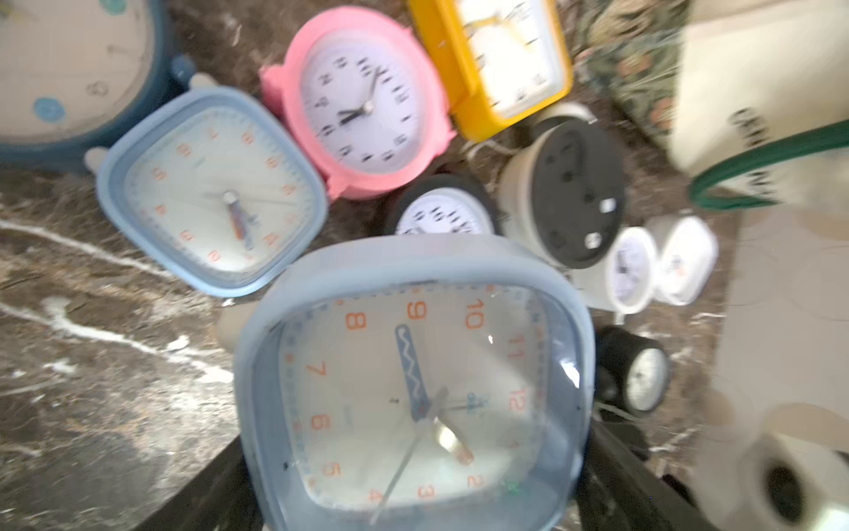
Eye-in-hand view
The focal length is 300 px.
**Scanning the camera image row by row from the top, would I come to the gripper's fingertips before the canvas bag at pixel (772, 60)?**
No.

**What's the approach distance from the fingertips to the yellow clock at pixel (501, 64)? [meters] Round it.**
0.22 m.

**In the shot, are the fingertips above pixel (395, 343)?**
No.

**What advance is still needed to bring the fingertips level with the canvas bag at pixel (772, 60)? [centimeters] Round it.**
21 cm.

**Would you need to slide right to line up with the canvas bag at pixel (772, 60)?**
Yes.

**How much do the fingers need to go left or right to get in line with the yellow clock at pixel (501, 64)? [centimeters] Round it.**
7 cm to the right.

